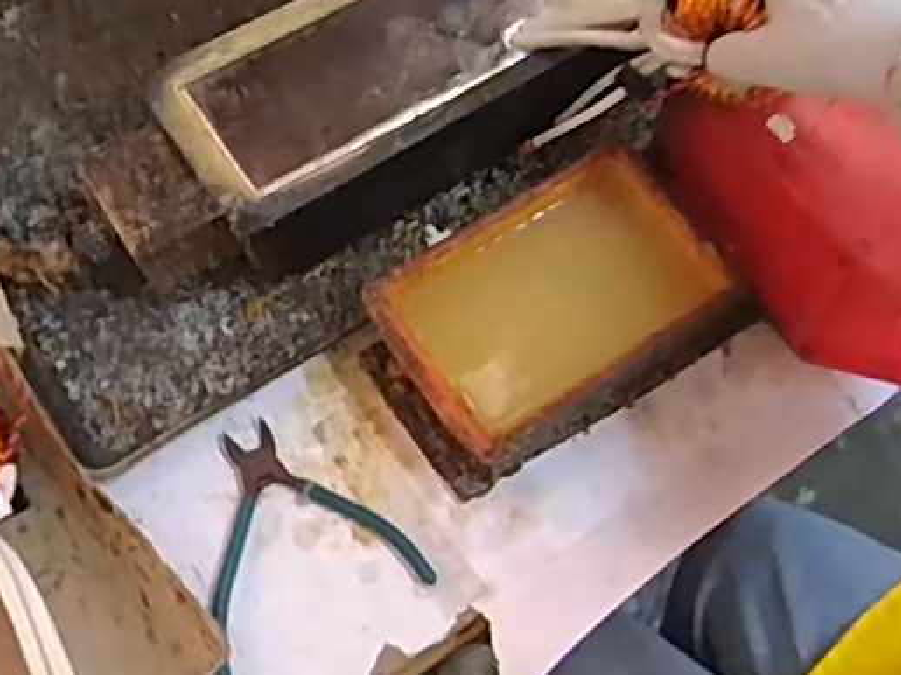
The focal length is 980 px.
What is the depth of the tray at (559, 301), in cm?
60.4
